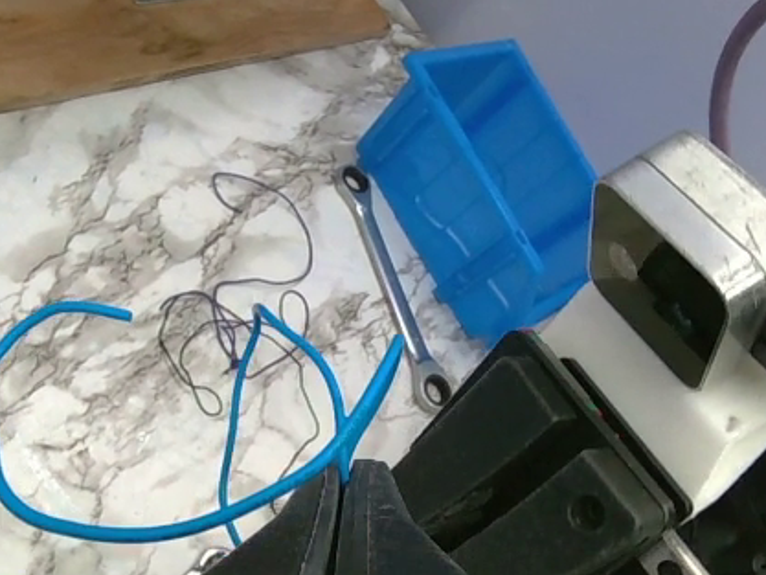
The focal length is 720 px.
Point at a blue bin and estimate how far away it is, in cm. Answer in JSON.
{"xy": [474, 158], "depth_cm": 56.9}
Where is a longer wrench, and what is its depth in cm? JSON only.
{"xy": [428, 383], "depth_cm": 60.9}
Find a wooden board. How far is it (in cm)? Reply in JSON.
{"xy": [17, 21], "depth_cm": 50.0}
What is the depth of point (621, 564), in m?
0.164
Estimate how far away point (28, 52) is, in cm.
49.7
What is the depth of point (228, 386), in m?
0.510
